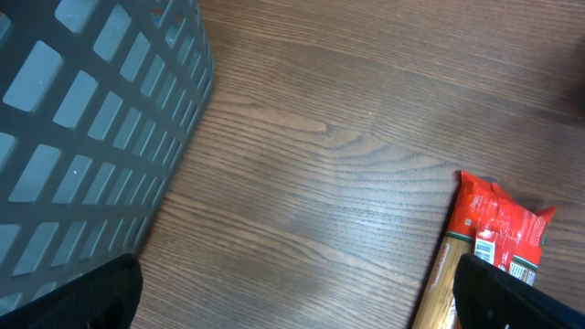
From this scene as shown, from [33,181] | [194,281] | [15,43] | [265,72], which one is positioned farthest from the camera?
[265,72]

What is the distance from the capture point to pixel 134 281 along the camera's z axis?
9.1 cm

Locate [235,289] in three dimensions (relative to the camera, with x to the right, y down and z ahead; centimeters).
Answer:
(-5.9, 12.4, 29.8)

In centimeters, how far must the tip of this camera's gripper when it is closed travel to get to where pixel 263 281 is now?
22.1

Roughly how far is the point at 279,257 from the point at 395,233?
0.121 meters

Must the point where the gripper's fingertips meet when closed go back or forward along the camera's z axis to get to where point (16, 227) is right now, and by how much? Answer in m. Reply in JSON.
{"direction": "forward", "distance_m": 0.032}

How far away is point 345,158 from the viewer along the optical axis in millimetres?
319

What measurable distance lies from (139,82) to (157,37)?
0.029 metres

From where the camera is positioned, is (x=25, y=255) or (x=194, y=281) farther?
(x=194, y=281)

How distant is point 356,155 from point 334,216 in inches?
2.70

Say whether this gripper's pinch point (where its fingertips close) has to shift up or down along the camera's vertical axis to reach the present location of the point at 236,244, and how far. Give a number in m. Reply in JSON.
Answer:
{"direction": "down", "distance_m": 0.047}

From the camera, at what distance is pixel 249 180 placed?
317 millimetres

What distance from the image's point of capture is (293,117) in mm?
329

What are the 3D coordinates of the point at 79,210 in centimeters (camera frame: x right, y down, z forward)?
(-12.0, 2.5, 16.5)

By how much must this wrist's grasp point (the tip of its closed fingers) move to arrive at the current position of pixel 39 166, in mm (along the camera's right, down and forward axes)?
(-109, -33, 32)

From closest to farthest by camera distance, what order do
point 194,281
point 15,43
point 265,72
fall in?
point 15,43
point 194,281
point 265,72

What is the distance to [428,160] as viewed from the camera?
0.317 m

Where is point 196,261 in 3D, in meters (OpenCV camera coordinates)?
(-0.099, 0.098, 0.303)

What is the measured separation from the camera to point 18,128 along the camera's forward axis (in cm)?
11.1

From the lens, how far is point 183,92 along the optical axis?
0.779 ft

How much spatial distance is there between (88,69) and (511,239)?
332 millimetres

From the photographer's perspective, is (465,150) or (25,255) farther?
(465,150)

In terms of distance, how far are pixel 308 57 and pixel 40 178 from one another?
28.1 centimetres

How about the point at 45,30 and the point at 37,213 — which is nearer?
the point at 45,30

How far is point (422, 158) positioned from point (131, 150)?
27.4 centimetres

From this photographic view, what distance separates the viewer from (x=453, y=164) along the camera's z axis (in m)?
0.316

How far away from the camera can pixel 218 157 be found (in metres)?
0.322
